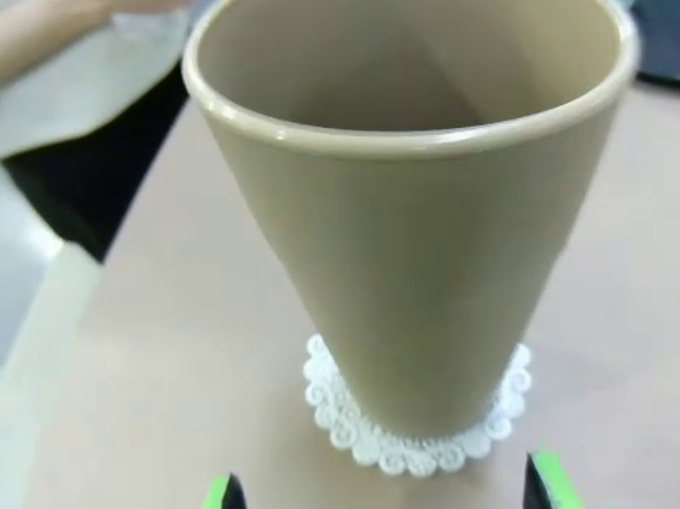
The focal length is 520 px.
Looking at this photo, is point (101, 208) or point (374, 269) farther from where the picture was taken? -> point (101, 208)
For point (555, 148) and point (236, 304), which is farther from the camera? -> point (236, 304)
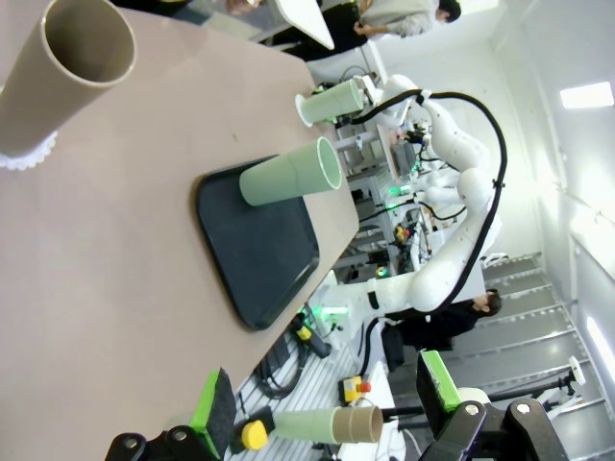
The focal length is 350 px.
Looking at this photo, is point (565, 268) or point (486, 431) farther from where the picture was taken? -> point (565, 268)
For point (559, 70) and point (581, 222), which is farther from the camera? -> point (581, 222)
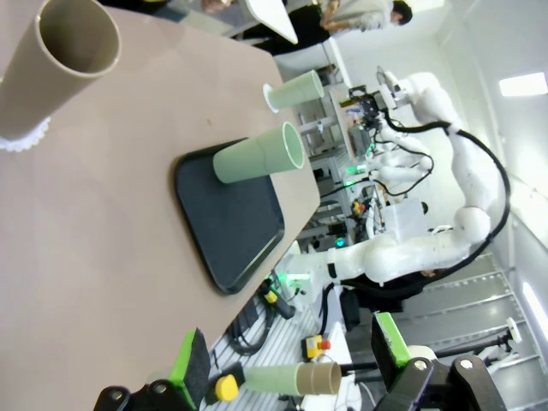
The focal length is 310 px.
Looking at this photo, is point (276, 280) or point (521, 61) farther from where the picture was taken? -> point (521, 61)
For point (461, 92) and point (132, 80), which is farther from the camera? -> point (461, 92)
